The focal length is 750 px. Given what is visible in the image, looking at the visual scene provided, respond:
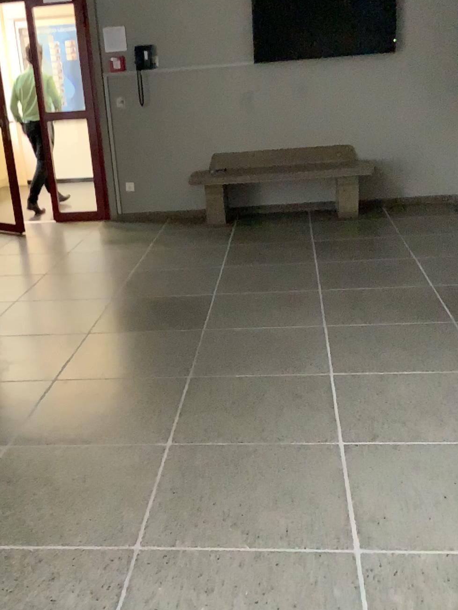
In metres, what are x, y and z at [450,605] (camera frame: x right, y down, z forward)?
(0.60, 0.82, 2.06)

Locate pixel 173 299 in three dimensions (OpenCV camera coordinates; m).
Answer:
(-0.36, -0.03, 4.80)

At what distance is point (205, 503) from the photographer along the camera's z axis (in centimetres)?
259

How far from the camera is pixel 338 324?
4241 mm

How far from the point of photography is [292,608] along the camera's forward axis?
207 centimetres

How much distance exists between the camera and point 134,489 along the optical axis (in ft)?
8.86

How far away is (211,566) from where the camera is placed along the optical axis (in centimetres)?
226

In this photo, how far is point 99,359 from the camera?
393cm

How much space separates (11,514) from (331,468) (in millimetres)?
1160

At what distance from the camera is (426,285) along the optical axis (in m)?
4.82

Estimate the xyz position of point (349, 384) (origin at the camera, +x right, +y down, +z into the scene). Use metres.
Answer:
(0.55, 0.37, 3.47)

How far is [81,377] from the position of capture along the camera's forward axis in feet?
12.2

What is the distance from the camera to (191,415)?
324 centimetres
